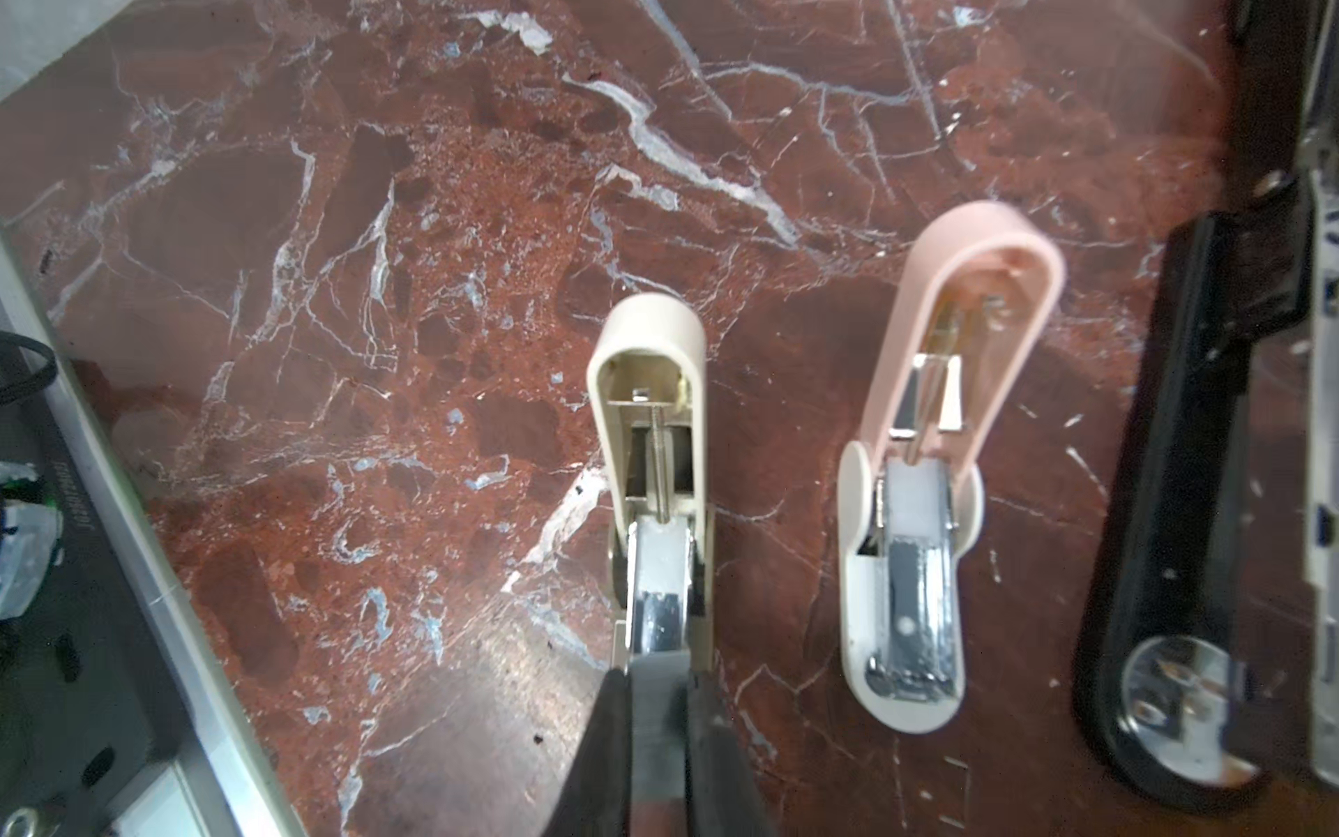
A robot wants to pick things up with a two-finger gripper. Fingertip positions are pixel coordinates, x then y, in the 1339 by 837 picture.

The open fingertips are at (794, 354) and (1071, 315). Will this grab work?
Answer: Yes

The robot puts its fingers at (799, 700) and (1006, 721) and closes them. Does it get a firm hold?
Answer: No

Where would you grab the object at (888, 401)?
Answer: [[808, 503], [1020, 518]]

